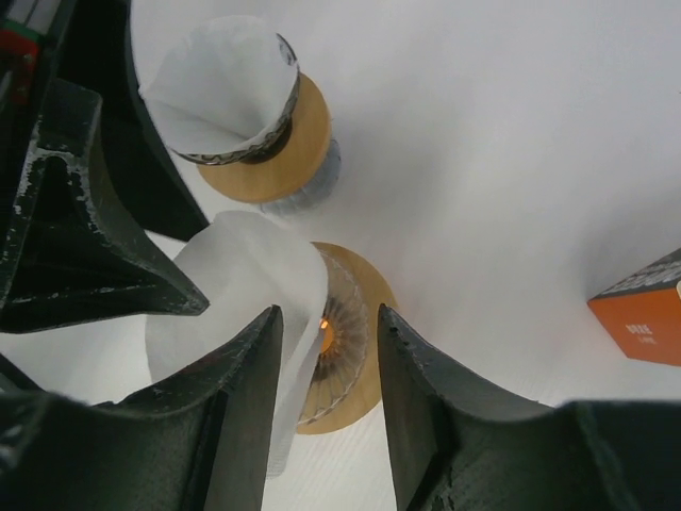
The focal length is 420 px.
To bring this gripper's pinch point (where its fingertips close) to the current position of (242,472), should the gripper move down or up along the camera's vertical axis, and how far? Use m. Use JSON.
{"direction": "down", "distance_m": 0.022}

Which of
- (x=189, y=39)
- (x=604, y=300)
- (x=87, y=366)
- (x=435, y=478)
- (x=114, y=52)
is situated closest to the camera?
(x=435, y=478)

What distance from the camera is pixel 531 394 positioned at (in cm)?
35.1

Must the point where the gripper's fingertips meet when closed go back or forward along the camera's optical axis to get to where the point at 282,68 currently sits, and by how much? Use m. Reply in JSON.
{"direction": "forward", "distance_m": 0.121}

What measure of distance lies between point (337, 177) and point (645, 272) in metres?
0.28

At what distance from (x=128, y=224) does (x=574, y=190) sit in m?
0.38

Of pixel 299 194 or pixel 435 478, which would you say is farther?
pixel 299 194

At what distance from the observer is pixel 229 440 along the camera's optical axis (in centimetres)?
7.1

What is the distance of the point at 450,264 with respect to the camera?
38.9 centimetres

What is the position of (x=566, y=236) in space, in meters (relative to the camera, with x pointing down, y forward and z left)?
(-0.020, 0.371, -0.203)

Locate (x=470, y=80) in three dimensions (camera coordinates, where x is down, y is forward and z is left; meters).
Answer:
(-0.182, 0.422, -0.133)

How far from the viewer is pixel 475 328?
1.221 ft

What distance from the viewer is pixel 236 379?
0.273 feet

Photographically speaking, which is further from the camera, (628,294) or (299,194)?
(299,194)

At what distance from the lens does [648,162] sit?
369 millimetres

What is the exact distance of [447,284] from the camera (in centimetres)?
38.6

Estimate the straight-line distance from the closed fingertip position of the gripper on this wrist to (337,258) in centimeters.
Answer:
12.0

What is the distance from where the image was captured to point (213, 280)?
8.09 inches

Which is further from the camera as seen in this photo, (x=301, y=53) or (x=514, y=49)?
(x=301, y=53)

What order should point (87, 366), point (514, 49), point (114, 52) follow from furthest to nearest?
point (87, 366)
point (514, 49)
point (114, 52)

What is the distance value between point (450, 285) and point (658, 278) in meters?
0.15

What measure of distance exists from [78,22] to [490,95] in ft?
1.24

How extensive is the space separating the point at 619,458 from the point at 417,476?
0.172 feet

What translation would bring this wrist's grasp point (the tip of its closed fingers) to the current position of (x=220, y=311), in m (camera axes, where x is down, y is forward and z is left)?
(0.006, 0.058, 0.056)

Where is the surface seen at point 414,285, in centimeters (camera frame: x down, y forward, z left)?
(2.5, 39.2, -6.9)

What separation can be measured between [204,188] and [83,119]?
38.1 centimetres

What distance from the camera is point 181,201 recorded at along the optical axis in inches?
7.65
